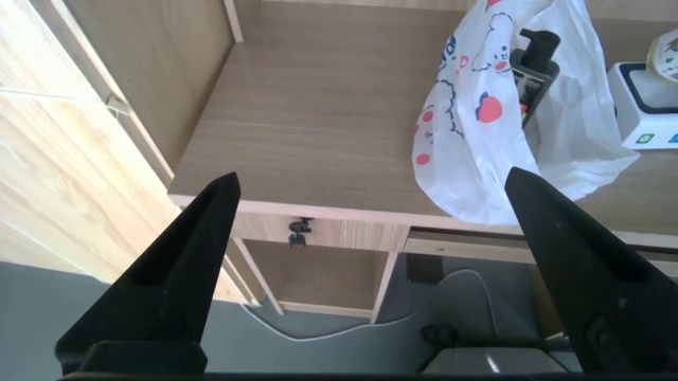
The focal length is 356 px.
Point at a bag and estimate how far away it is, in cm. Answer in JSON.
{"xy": [477, 128], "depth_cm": 35.9}
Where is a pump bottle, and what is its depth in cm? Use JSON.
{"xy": [533, 63], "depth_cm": 43.2}
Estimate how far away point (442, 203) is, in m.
0.403
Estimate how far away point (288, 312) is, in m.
1.080
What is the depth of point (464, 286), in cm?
111.9
